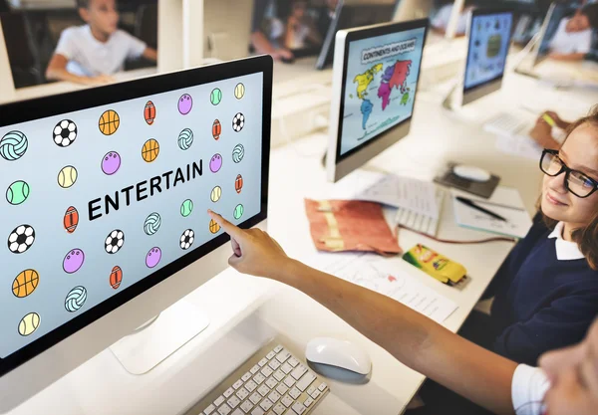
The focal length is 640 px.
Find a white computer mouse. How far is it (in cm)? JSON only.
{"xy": [338, 354], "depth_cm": 105.9}
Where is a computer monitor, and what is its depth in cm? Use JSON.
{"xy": [372, 91], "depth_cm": 139.9}
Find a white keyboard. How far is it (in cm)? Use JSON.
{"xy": [507, 124], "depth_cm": 217.2}
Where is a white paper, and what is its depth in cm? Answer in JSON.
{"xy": [388, 282], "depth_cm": 125.3}
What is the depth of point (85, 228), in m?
0.882
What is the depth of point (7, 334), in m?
0.847
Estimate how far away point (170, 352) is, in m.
1.063
